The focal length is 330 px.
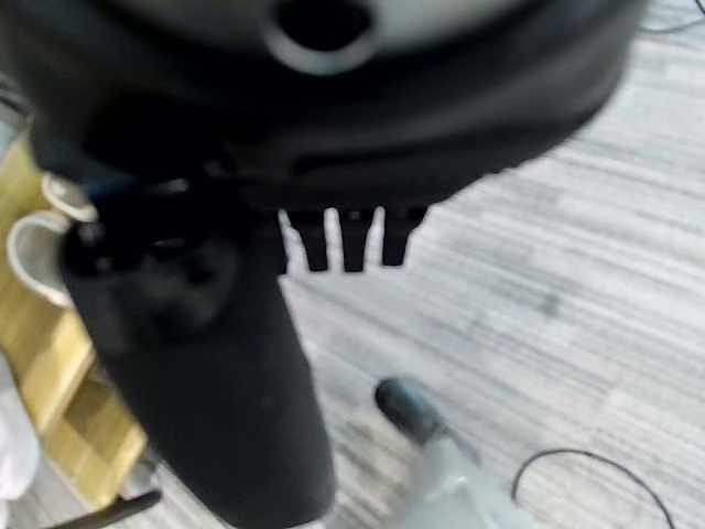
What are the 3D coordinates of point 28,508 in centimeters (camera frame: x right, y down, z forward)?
(-75.6, 54.2, 73.9)

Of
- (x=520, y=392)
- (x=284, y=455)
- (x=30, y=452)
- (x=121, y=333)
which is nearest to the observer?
(x=121, y=333)

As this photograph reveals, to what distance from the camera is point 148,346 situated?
0.208ft

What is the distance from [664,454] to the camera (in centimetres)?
43.1

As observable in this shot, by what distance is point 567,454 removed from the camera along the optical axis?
1.523 ft

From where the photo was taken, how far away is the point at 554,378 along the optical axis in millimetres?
490

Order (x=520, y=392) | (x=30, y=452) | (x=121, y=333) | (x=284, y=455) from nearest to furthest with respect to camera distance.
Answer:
(x=121, y=333) < (x=284, y=455) < (x=30, y=452) < (x=520, y=392)

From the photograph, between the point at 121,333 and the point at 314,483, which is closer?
the point at 121,333

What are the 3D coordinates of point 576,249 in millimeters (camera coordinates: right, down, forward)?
(354, -42, 522)

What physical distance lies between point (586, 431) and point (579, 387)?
59 mm

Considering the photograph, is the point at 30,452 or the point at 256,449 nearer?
the point at 256,449

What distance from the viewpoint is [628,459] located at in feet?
1.453

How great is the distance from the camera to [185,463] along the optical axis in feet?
0.264

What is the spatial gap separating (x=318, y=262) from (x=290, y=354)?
6.8 centimetres

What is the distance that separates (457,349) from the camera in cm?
53.6

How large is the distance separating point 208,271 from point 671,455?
0.626 meters

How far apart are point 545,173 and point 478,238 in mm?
157

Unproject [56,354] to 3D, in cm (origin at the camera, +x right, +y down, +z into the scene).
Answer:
(-38.0, 10.1, 42.0)

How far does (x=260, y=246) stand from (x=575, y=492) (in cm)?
58.5

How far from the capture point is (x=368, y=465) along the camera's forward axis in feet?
1.752

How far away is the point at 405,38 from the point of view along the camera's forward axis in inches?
1.59

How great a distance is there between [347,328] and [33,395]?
441mm

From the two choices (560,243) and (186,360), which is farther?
(560,243)
